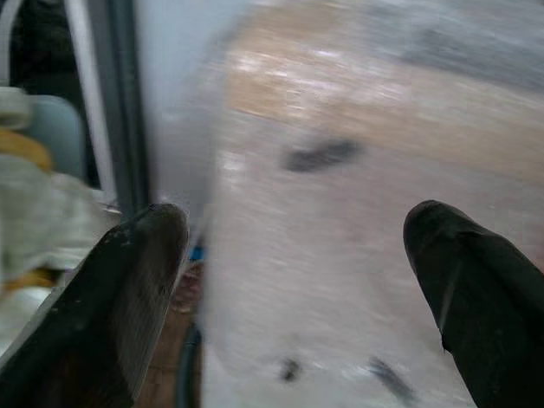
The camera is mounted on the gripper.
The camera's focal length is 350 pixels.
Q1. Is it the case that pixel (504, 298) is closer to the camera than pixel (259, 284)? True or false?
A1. true

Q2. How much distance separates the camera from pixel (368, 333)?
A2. about 34.0 cm

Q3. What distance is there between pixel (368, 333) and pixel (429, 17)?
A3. about 27.3 cm

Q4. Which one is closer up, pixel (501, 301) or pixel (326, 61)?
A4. pixel (501, 301)

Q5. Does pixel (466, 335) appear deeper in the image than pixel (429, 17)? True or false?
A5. false

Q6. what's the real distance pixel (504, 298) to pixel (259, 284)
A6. about 29.9 cm

